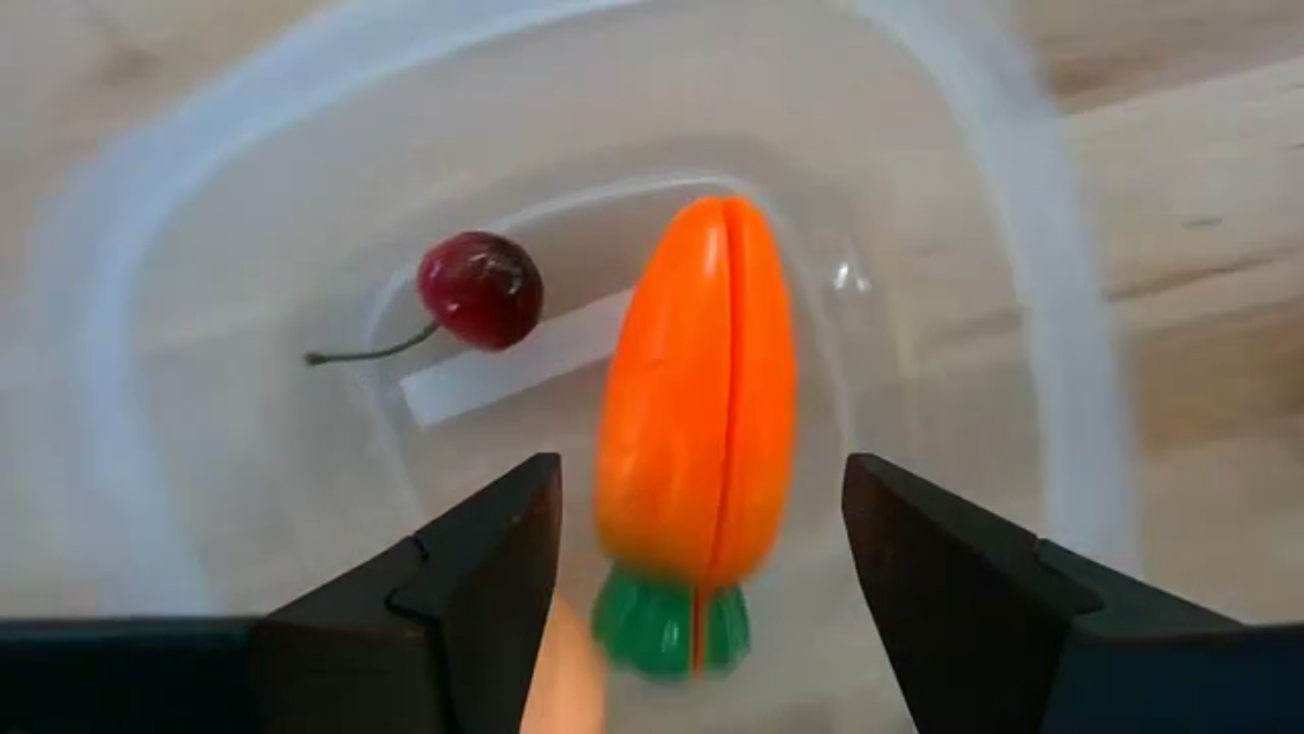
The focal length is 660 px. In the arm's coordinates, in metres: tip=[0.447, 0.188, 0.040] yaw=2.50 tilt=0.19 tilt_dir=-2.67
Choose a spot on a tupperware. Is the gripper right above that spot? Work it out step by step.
Tupperware: at (184, 306)
Spot straight below the gripper: (718, 487)
Gap right in the image ≈ -0.114 m
Gap up in the image ≈ 0.027 m
Image right, in the arm's axes = (cos(yaw), sin(yaw)) = (cos(2.50), sin(2.50)) = (-0.801, 0.598)
Image up, in the arm's axes = (-sin(yaw), cos(yaw)) = (-0.598, -0.801)
Move = gap right × image right + gap up × image up = -0.114 × (-0.801, 0.598) + 0.027 × (-0.598, -0.801) = (0.075, -0.090) m
Goal = tip + move = (0.447, 0.188) + (0.075, -0.090) = (0.522, 0.098) m
Distance to move = √(0.075² + (-0.090)²) = 0.117 m
Lined up (within 0.02 m)? 0.117 ≥ 0.02, so no
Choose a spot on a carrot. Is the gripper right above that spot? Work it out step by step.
Carrot: at (695, 416)
Spot straight below the gripper: (718, 487)
Gap right in the image ≈ -0.005 m
Gap up in the image ≈ 0.013 m
Image right, in the arm's axes = (cos(yaw), sin(yaw)) = (cos(2.50), sin(2.50)) = (-0.801, 0.598)
Image up, in the arm's axes = (-sin(yaw), cos(yaw)) = (-0.598, -0.801)
Move = gap right × image right + gap up × image up = -0.005 × (-0.801, 0.598) + 0.013 × (-0.598, -0.801) = (-0.004, -0.013) m
Goal = tip + move = (0.447, 0.188) + (-0.004, -0.013) = (0.443, 0.175) m
Distance to move = √((-0.004)² + (-0.013)²) = 0.014 m
Lined up (within 0.02 m)? 0.014 < 0.02, so yes
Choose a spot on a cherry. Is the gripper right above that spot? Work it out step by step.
Cherry: at (483, 290)
Spot straight below the gripper: (718, 487)
Gap right in the image ≈ -0.042 m
Gap up in the image ≈ 0.031 m
Image right, in the arm's axes = (cos(yaw), sin(yaw)) = (cos(2.50), sin(2.50)) = (-0.801, 0.598)
Image up, in the arm's axes = (-sin(yaw), cos(yaw)) = (-0.598, -0.801)
Move = gap right × image right + gap up × image up = -0.042 × (-0.801, 0.598) + 0.031 × (-0.598, -0.801) = (0.015, -0.050) m
Goal = tip + move = (0.447, 0.188) + (0.015, -0.050) = (0.462, 0.138) m
Distance to move = √(0.015² + (-0.050)²) = 0.052 m
Lined up (within 0.02 m)? 0.052 ≥ 0.02, so no
